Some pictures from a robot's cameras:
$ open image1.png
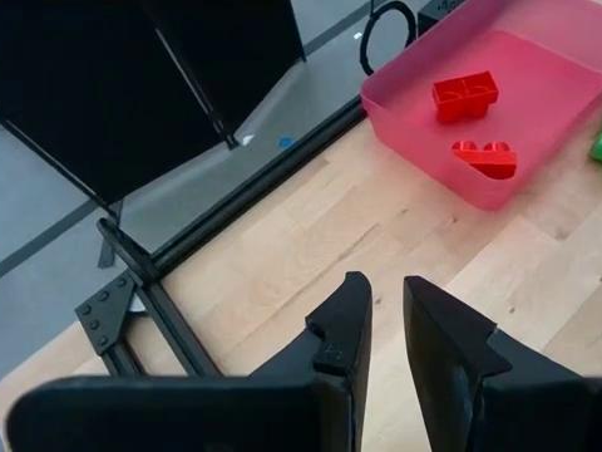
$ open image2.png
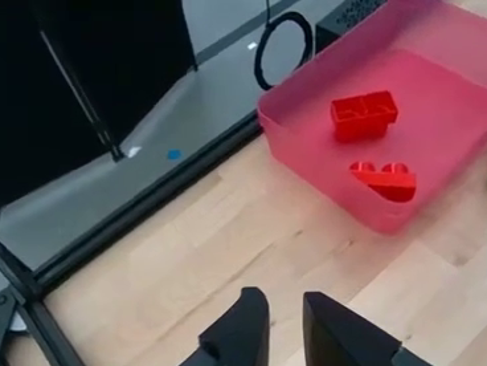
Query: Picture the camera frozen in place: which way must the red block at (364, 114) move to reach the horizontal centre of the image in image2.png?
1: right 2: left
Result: 2
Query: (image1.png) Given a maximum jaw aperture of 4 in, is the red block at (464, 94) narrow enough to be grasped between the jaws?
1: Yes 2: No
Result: 1
